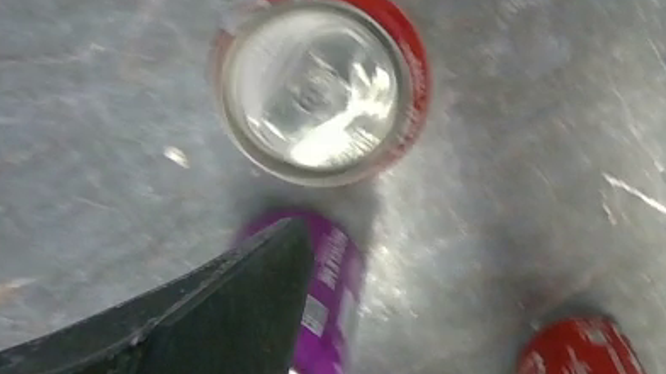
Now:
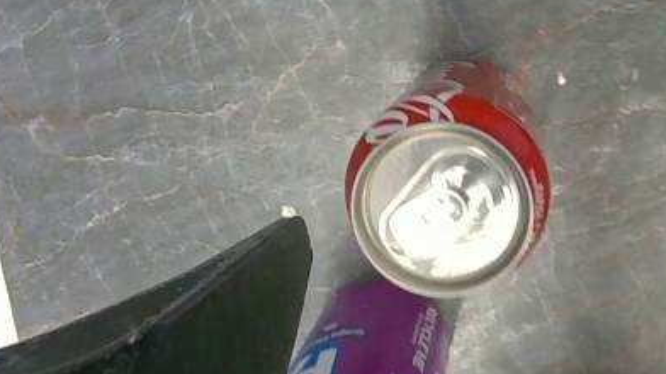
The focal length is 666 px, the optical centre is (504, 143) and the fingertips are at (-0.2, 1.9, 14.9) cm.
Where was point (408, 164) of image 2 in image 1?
[274, 51]
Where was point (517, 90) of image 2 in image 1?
out of view
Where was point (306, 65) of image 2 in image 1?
out of view
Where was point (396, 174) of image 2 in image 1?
[264, 64]
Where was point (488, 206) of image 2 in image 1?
[362, 82]
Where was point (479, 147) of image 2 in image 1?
[348, 25]
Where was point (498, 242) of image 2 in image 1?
[380, 119]
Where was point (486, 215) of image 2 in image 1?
[363, 92]
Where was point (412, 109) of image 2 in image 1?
out of view
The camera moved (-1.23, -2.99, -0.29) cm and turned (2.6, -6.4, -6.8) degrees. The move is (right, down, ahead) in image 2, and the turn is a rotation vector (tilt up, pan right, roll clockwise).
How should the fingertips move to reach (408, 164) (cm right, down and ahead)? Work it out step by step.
Match in image 1: (274, 51)
Lens distortion: small
With the camera's turn undone = (274, 51) rotated by (-2.6, 6.4, 6.8) degrees = (366, 63)
Disparity in y = 63 − 164 = -101 px
Pixels from centre = 63 − 143 = -80 px
Depth = (focal length × move down − pixels from centre × move ahead) / disparity = (666 × (-2.99) − (-80) × (-0.29)) / (-101) = (-1991.34 − 23.2) / (-101) = -2014.54 / (-101) = 19.9 cm
Right of the camera = (x − centre x) × depth / focal length = (408 − 504) × 19.9 / 666 = -2.9 cm
Down from the camera = (y − centre y) × depth / focal length = (164 − 143) × 19.9 / 666 = 0.6 cm
From the fingertips = (right, down, depth) − fingertips = (-2.9, 0.6, 19.9) − (-0.2, 1.9, 14.9) = (-2.7, -1.3, 5.0) cm
Between the fingers? no
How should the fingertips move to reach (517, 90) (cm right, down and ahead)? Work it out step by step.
Match in image 1: out of view, so can't triangulate
Estimated depth ≈ 29.2 cm
Right of the camera = (x − centre x) × depth / focal length = (517 − 504) × 29.2 / 666 = 0.6 cm
Down from the camera = (y − centre y) × depth / focal length = (90 − 143) × 29.2 / 666 = -2.3 cm
From the fingertips = (right, down, depth) − fingertips = (0.6, -2.3, 29.2) − (-0.2, 1.9, 14.9) = (0.8, -4.2, 14.3) cm
Between the fingers? no
